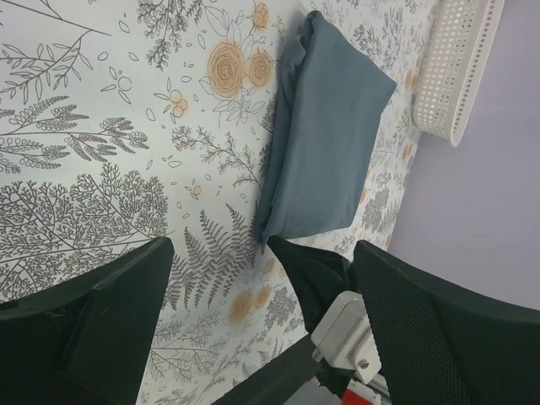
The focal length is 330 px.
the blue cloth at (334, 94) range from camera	0.338 m
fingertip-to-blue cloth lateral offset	Right by 0.073 m
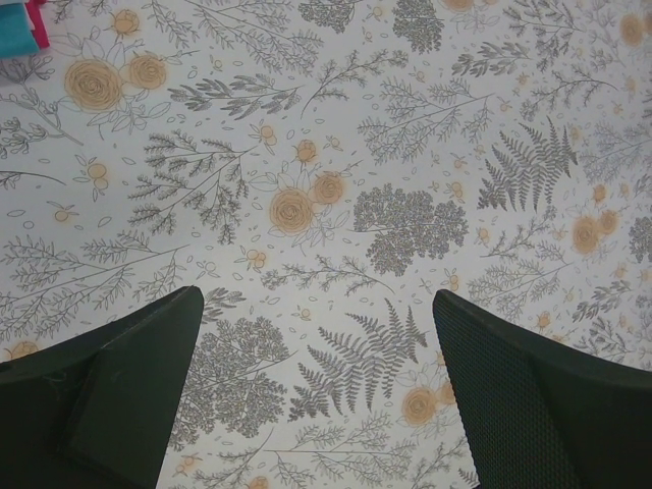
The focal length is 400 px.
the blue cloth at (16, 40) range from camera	0.244 m
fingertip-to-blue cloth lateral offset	Left by 0.186 m
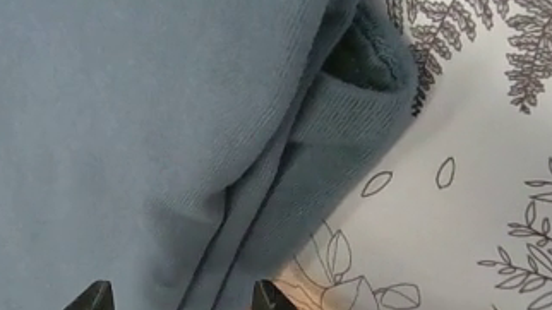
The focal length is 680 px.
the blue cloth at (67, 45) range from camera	0.149 m
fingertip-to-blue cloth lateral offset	Left by 0.025 m
